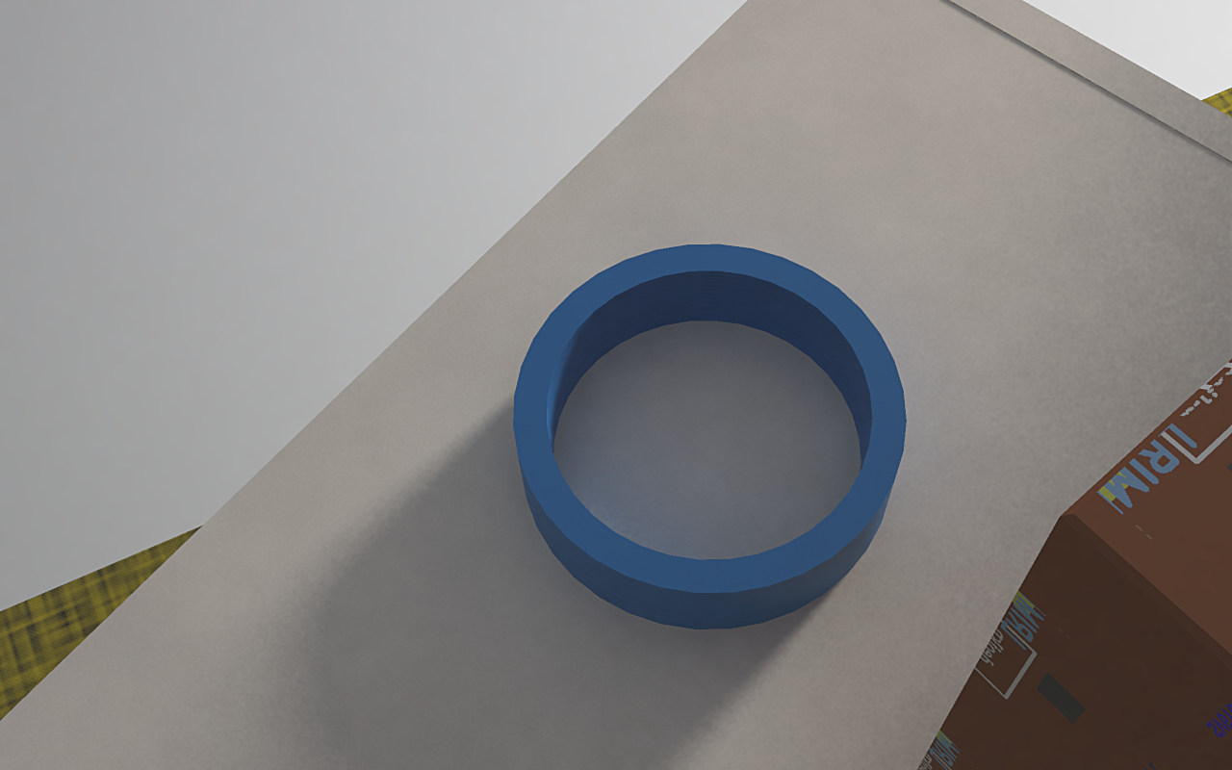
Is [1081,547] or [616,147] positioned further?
[616,147]

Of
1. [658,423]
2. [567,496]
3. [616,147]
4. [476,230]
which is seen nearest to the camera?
[567,496]

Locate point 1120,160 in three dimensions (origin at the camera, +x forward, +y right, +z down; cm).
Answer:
(41.8, 13.7, -6.1)

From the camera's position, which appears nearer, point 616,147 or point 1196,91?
point 616,147

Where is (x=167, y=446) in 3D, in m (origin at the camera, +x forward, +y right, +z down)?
(1.556, -0.454, 0.062)

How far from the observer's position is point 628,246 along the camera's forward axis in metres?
0.409

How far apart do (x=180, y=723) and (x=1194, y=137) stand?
11.97 inches

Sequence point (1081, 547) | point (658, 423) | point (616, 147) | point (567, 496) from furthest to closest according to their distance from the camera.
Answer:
point (616, 147) → point (658, 423) → point (567, 496) → point (1081, 547)

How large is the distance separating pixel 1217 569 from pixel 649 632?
22.2 centimetres

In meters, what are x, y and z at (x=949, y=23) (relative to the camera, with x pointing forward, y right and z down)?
(0.442, 0.096, -0.104)

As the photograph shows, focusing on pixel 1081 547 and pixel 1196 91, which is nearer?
pixel 1081 547

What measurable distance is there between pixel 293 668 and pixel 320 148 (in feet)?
4.709

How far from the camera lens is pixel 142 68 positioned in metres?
1.792

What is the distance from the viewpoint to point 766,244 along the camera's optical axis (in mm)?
408

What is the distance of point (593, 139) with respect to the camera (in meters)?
1.724

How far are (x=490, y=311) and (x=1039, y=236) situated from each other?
0.147m

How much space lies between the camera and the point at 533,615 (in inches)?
14.21

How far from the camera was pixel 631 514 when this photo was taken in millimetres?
372

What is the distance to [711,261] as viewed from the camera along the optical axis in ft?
1.239

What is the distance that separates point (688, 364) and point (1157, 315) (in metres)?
0.121

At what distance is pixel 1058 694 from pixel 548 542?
0.202m

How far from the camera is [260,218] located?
1686mm

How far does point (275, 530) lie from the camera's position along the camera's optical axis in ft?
1.225
